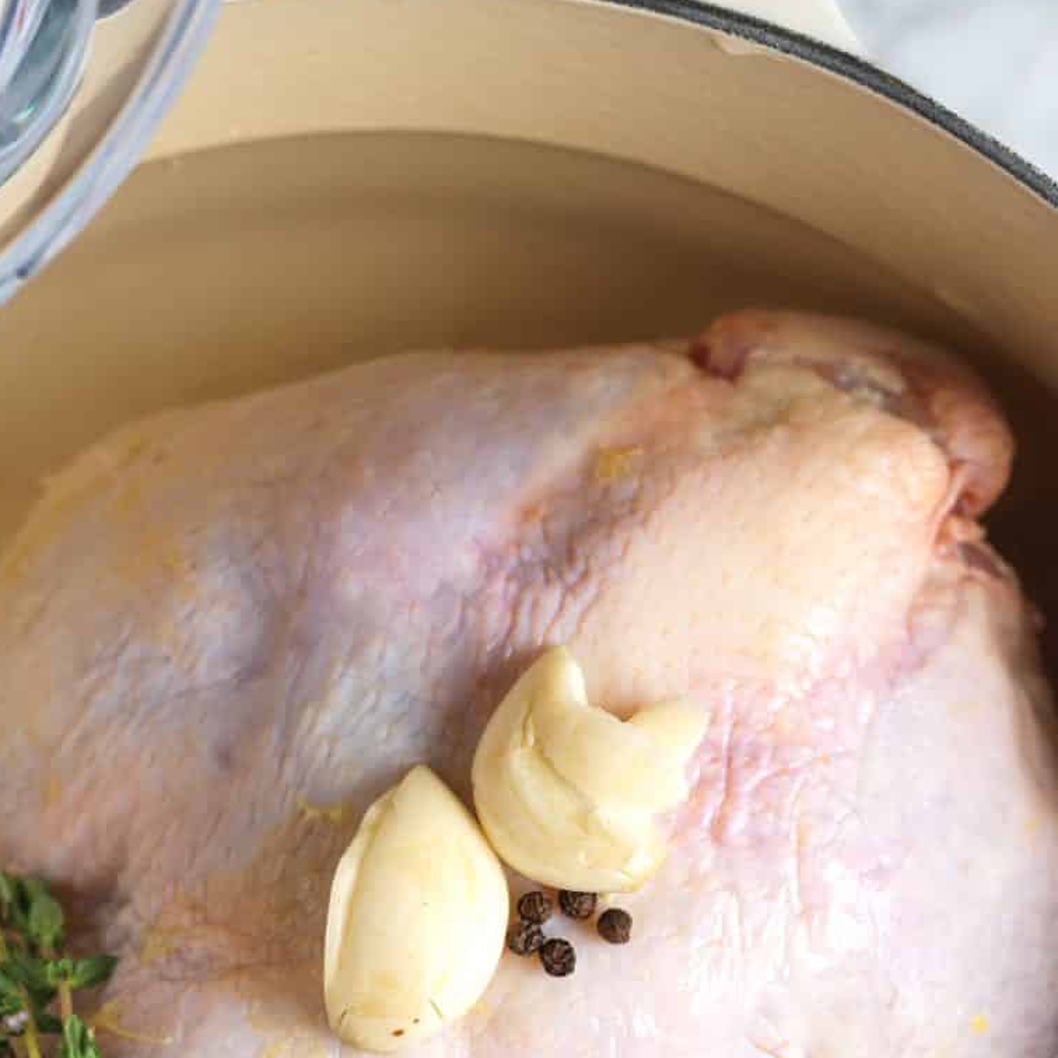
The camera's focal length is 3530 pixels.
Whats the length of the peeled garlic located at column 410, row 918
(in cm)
Approx. 3.5 cm.

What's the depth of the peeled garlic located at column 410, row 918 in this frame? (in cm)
Approx. 44.1 cm.

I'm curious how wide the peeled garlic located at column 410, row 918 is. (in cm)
Approx. 2.2 cm.

